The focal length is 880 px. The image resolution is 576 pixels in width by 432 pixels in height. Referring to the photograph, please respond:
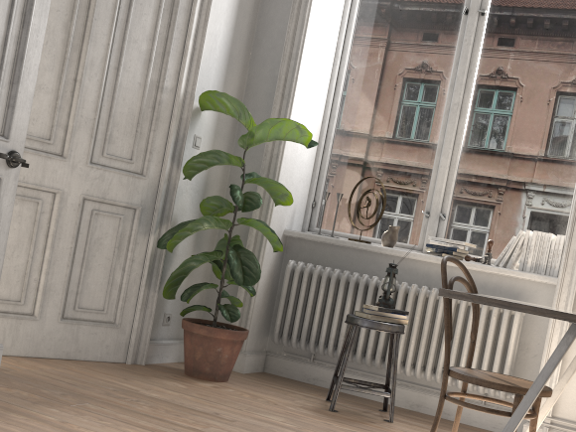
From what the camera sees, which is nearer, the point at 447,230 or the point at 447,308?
the point at 447,308

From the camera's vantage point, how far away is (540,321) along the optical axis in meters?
5.00

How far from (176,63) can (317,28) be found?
42.8 inches

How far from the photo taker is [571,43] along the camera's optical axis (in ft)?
17.6

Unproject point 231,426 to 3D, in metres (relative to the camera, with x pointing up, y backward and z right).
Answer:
(-0.93, -3.85, -0.25)

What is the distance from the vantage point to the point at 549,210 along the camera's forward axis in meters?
5.29

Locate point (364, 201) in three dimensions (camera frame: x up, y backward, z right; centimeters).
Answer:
(10, -581, 51)

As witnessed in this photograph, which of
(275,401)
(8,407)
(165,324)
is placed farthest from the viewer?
(165,324)

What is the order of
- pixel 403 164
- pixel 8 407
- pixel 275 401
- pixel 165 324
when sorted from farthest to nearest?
1. pixel 403 164
2. pixel 165 324
3. pixel 275 401
4. pixel 8 407

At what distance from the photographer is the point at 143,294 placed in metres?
5.03

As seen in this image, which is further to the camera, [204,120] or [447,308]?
[204,120]

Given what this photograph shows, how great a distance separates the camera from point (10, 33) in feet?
12.9

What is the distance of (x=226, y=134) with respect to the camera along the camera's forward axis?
221 inches

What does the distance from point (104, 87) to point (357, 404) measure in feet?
7.48

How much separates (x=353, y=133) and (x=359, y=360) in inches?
61.3

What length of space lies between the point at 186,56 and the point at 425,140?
1636mm

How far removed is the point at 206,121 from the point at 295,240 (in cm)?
98

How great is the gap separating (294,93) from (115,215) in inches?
55.5

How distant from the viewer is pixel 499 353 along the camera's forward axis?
16.1 ft

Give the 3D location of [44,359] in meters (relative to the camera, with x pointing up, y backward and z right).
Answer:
(-0.76, -4.67, -1.30)

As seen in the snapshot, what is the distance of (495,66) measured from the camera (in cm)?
554

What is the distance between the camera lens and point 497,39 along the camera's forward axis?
5.56 m
